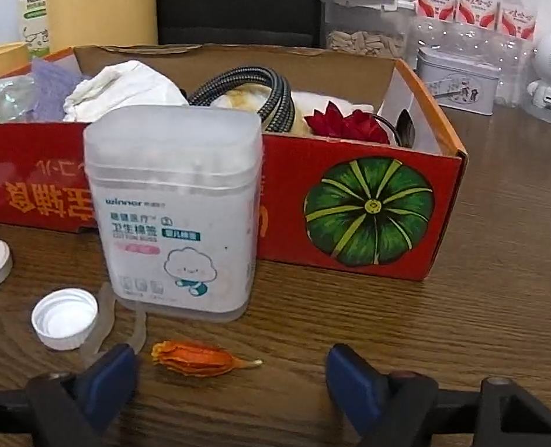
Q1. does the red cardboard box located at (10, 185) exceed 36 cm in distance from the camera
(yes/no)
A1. No.

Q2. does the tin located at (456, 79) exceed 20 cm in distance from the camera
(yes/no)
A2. Yes.

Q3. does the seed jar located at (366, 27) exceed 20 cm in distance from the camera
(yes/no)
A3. Yes.

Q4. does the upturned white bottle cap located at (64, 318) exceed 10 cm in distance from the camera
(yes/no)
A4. Yes.

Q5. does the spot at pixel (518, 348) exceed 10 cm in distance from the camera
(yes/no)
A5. Yes.

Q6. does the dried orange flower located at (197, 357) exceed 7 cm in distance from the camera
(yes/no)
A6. Yes.

